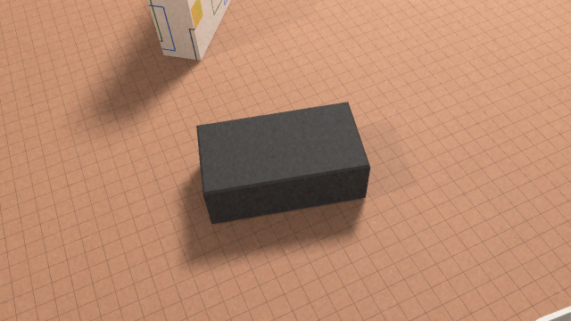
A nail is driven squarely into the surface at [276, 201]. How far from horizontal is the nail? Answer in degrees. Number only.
0
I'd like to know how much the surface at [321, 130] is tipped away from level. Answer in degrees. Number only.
0
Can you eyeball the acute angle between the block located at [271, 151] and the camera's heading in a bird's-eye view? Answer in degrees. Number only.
83
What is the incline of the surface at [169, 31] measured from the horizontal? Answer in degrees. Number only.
90
